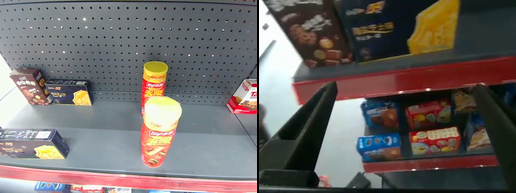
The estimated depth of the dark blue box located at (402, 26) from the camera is 22.6 cm.
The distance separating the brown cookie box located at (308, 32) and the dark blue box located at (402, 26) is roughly 12.4 cm.
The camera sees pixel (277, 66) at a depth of 182.9 cm.
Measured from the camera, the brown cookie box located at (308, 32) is 23.7 cm away.
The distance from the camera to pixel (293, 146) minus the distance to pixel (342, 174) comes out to -95.6 cm.
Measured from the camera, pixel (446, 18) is 21.9 cm away.
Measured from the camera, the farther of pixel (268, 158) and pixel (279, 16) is pixel (279, 16).
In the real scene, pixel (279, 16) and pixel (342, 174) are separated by 99.2 cm, point to point.
